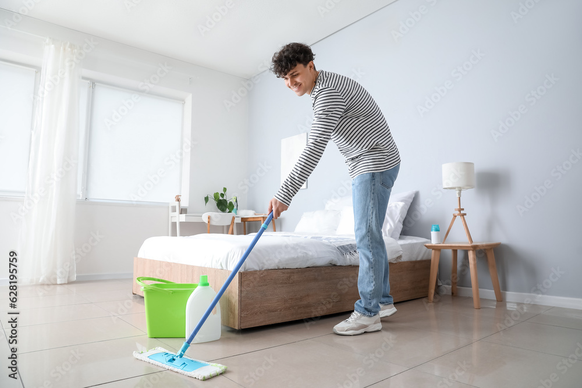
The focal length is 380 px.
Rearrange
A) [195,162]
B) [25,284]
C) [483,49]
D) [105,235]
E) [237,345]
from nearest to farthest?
[237,345] → [483,49] → [25,284] → [105,235] → [195,162]

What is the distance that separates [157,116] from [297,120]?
1.86 metres

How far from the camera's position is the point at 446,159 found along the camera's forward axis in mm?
3068

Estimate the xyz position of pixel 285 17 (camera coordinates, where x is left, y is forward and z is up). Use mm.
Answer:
(58, 3922, 1840)

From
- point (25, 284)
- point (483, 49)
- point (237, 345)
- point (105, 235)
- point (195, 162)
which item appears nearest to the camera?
point (237, 345)

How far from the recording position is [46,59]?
151 inches

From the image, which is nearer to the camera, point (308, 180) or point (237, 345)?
point (237, 345)

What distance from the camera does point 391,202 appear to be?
3.18 metres

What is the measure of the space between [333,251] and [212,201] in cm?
318

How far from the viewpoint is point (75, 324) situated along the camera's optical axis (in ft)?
6.44

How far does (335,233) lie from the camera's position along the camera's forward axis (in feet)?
10.5

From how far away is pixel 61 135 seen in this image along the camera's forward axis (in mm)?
3793

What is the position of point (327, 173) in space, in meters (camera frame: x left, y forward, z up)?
(-0.39, 4.08, 0.22)

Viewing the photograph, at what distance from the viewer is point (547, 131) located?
2.54 m

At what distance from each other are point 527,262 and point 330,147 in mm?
2139

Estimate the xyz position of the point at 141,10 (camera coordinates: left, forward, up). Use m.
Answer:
(1.51, 3.79, 1.85)

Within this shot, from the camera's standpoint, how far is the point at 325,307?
2086 millimetres

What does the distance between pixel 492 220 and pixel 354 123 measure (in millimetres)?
1599

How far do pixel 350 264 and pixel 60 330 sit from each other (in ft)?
5.07

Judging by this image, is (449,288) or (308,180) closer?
(449,288)

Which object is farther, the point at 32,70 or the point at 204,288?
the point at 32,70

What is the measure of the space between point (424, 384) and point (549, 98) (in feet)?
7.46

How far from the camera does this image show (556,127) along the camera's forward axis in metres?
2.50
